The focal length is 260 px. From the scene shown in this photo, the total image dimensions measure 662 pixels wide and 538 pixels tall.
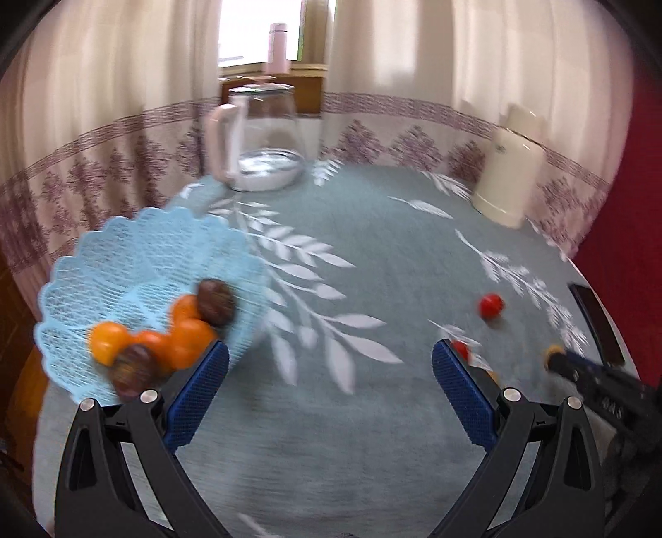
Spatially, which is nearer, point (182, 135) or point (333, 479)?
point (333, 479)

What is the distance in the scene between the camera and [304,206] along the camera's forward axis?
380 mm

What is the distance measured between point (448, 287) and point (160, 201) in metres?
0.737

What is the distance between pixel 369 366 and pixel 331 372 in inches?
1.21

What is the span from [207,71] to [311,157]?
36.8 cm

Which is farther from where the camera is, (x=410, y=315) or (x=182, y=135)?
(x=182, y=135)

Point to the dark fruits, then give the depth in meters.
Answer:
(215, 300), 0.176 meters

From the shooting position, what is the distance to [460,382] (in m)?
0.082

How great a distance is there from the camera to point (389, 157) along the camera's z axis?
0.605m

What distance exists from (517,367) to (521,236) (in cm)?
32.1

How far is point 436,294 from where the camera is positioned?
0.257m

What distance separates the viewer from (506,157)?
1.146 feet

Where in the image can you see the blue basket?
(124, 265)

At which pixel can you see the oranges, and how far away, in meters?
(182, 331), 0.147 meters

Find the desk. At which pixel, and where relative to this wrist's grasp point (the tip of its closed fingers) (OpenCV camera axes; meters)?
[331,455], offset (0.002, 0.085, 0.003)

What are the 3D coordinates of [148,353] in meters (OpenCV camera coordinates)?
(-0.117, 0.054, 0.129)

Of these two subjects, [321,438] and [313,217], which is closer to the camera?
[321,438]

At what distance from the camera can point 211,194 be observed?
1.323 ft

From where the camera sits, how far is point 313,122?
22.25 inches

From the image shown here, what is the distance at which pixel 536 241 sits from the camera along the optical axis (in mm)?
376

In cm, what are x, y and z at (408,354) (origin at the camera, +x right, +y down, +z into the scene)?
(6.8, 7.0, 20.1)
